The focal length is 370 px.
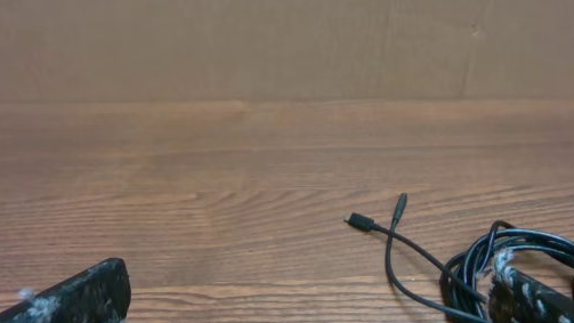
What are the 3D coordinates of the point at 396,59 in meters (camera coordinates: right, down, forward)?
(0.177, -0.163, 0.580)

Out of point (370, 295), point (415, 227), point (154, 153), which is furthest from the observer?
point (154, 153)

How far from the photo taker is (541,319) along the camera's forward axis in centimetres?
7.2

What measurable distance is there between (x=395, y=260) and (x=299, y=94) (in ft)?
1.185

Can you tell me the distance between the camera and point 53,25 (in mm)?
553

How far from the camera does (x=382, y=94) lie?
0.610 m

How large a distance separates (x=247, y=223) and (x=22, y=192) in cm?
25.1

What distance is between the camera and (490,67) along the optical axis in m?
0.586

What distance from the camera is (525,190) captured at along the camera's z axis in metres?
0.392

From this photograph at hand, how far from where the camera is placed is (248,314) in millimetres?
279

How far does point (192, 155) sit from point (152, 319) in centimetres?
22.8

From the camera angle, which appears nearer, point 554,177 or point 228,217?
point 228,217

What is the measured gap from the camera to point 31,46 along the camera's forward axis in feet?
1.866

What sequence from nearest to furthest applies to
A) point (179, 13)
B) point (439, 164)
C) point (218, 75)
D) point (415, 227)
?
point (415, 227)
point (439, 164)
point (179, 13)
point (218, 75)

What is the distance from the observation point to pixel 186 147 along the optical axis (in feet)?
1.603

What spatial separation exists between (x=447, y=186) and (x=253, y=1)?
1.216ft

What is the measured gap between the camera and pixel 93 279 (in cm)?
8.5

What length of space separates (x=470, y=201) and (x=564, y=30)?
15.60 inches

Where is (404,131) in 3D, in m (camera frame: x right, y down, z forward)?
(0.167, -0.042, 0.512)

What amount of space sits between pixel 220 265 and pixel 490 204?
275 mm

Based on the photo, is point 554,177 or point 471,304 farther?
point 554,177

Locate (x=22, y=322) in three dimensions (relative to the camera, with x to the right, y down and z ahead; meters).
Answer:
(-0.045, 0.027, 0.067)
